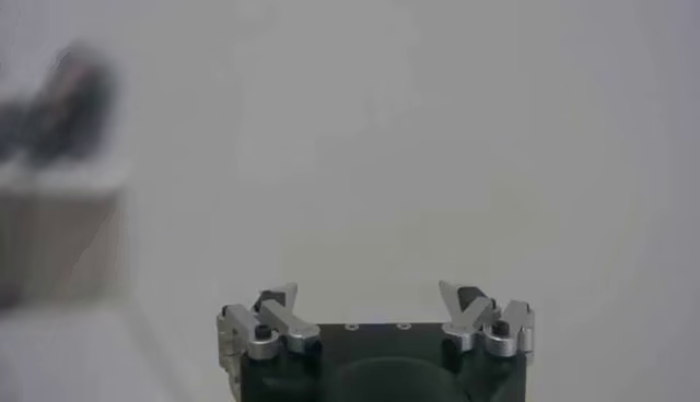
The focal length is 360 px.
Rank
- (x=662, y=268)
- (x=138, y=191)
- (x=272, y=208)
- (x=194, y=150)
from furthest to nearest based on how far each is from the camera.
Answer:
(x=138, y=191) > (x=194, y=150) > (x=272, y=208) > (x=662, y=268)

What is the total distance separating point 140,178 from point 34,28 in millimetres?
581

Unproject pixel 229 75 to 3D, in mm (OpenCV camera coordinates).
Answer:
(-232, -247, 673)

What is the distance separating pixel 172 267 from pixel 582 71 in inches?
29.14

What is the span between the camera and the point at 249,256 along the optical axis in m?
0.596

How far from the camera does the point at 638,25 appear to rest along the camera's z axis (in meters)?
0.354

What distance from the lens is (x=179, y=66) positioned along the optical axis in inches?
30.80

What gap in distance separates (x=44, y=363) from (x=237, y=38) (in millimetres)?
660

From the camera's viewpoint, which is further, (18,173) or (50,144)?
(50,144)

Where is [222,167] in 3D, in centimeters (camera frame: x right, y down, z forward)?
(-23.9, -7.3, 65.9)

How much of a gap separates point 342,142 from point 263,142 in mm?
172

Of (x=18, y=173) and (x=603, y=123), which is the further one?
(x=18, y=173)

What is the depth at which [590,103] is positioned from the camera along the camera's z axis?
1.198 feet

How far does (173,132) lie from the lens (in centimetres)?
77.1

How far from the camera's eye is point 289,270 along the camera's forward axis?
1.781 ft

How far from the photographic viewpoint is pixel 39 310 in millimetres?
703

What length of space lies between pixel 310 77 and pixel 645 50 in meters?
0.405

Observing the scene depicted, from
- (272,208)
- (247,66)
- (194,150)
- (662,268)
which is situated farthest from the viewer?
(194,150)

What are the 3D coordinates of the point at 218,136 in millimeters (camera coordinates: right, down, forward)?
(-254, -135, 677)

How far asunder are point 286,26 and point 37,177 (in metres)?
0.647

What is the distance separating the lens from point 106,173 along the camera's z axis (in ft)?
3.053

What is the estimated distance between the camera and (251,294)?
0.586 m

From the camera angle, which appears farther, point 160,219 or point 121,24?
point 121,24
